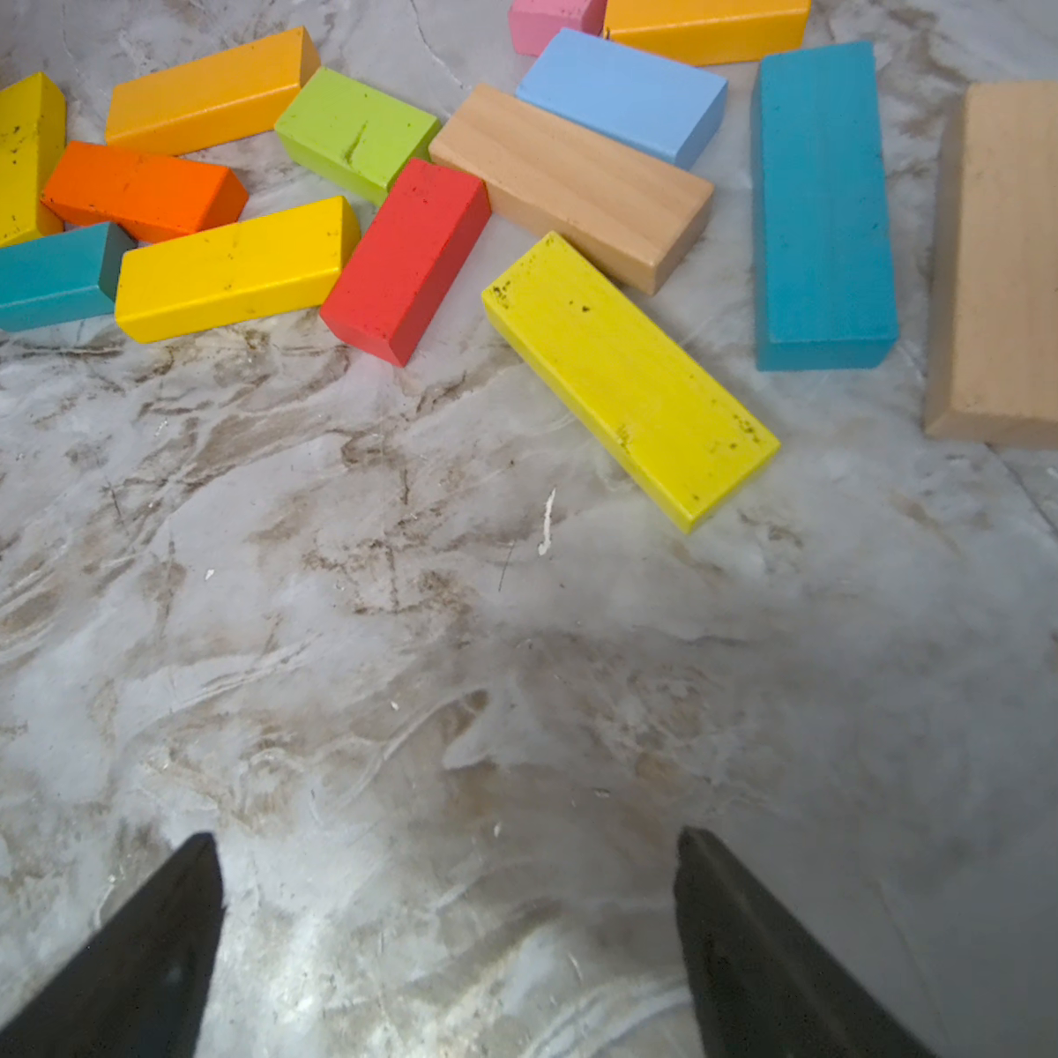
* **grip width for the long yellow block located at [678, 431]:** 3.1 centimeters.
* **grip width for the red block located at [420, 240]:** 3.2 centimeters.
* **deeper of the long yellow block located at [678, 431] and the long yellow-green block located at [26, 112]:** The long yellow-green block.
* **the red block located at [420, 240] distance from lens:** 19.0 centimeters.
